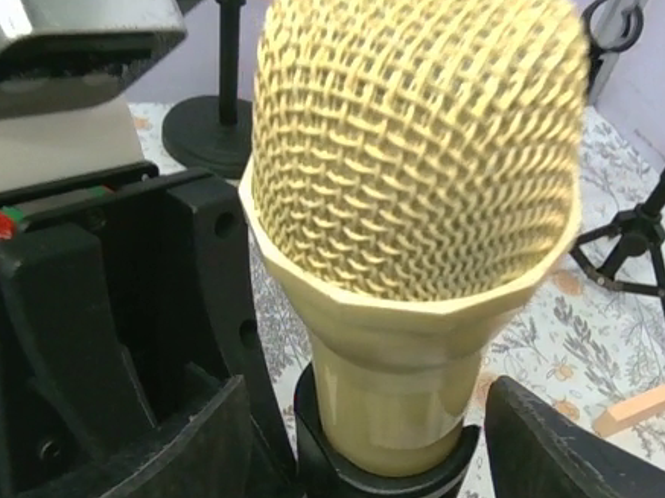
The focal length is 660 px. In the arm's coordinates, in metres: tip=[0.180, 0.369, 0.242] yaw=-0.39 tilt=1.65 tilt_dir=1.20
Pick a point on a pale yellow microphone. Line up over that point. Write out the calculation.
Pale yellow microphone: pixel (411, 166)
Spot straight below the gripper: (366, 391)
Offset right in the picture ≈ -0.010 m (as if seen from straight overhead; perspective puts the point's pixel right of the landing spot)
Offset up in the picture ≈ -0.021 m (as if seen from straight overhead; perspective puts the point's pixel above the landing spot)
Picture right, in the arm's axes = (cos(yaw), sin(yaw)) = (cos(-0.39), sin(-0.39)) = (0.925, -0.380)
Picture up, in the arm's axes = (-sin(yaw), cos(yaw)) = (0.380, 0.925)
Move = offset right * picture right + offset up * picture up = -0.010 * (0.925, -0.380) + (-0.021) * (0.380, 0.925) = (-0.017, -0.016) m
Goal = tip + move = (0.180, 0.369) + (-0.017, -0.016) = (0.163, 0.353) m
Distance to move = sqrt((-0.017)^2 + (-0.016)^2) = 0.023 m
Lined up to begin with (within 0.02 m)? 0.023 >= 0.02, so no
